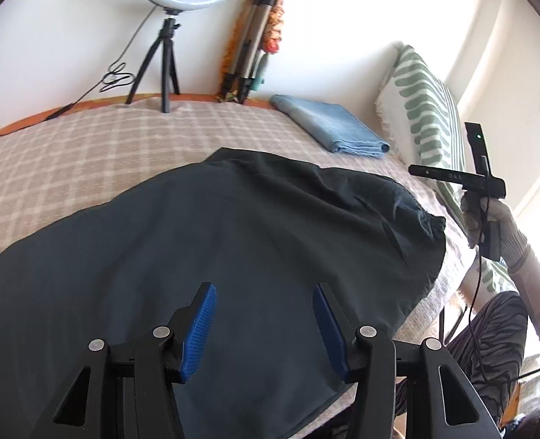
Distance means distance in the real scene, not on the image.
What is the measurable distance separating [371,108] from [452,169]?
439 millimetres

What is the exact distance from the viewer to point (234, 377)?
15.1 centimetres

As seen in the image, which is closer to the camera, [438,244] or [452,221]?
[438,244]

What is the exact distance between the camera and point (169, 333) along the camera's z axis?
0.069m

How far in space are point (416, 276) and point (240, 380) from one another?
0.270 metres

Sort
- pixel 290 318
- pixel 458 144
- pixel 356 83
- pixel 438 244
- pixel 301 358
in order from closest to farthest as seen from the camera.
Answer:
pixel 301 358 < pixel 290 318 < pixel 438 244 < pixel 356 83 < pixel 458 144

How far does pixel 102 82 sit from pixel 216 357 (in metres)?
0.547

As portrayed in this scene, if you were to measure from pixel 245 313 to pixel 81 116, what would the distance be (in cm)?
46.8

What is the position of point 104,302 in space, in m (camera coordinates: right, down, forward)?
(-0.138, 0.068, 0.147)

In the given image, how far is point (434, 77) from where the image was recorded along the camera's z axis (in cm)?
57.2

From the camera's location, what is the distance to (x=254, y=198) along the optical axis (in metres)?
0.263

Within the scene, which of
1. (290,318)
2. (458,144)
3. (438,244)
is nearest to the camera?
(290,318)

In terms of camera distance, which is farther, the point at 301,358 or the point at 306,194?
the point at 306,194

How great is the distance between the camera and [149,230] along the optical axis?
19.7 centimetres

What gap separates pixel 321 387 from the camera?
0.159 metres

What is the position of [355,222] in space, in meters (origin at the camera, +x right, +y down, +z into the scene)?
(0.120, 0.004, 0.312)

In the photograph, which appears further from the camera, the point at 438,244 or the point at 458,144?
the point at 458,144

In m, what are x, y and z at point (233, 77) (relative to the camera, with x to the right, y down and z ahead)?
(-0.087, -0.341, 0.475)

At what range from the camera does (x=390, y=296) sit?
0.248m

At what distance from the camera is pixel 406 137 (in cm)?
65.9

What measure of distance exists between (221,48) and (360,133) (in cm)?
42.6

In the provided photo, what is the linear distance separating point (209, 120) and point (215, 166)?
0.175 m

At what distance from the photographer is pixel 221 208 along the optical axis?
23.7 centimetres
